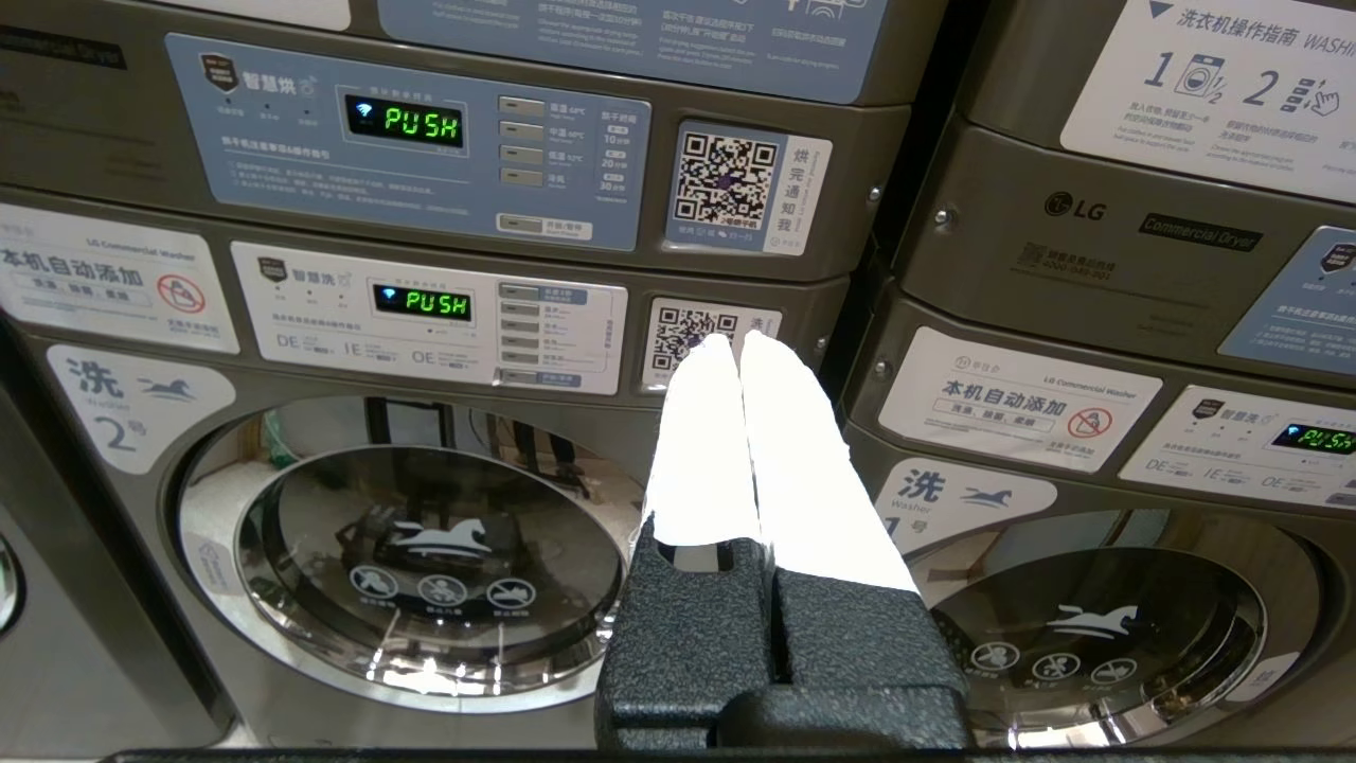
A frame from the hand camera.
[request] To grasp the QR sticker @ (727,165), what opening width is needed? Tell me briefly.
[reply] The estimated width of the QR sticker @ (727,165) is 0.062 m.
